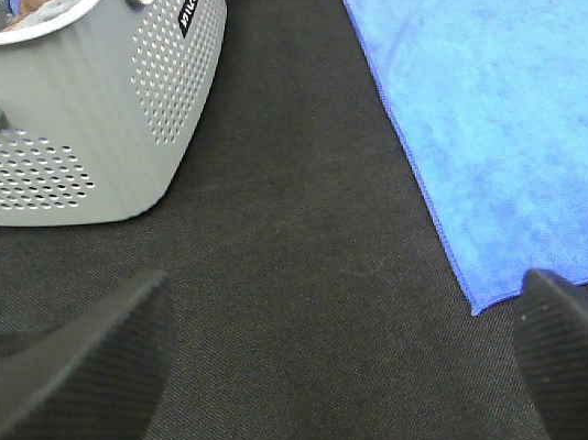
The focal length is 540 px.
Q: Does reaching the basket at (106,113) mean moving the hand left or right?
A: left
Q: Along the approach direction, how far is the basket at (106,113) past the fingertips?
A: roughly 10.1 in
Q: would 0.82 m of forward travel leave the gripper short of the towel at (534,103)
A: no
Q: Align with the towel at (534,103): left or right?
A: right
